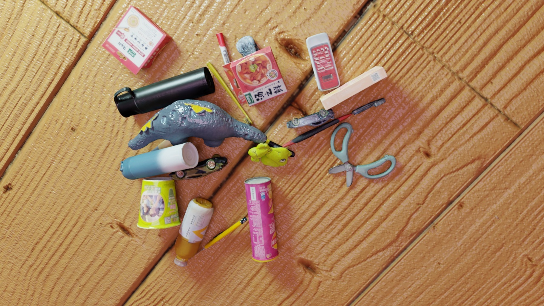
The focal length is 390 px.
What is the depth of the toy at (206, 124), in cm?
96.6
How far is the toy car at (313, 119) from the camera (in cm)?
96.1
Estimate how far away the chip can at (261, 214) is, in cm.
101.4
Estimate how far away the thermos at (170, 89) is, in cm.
96.9
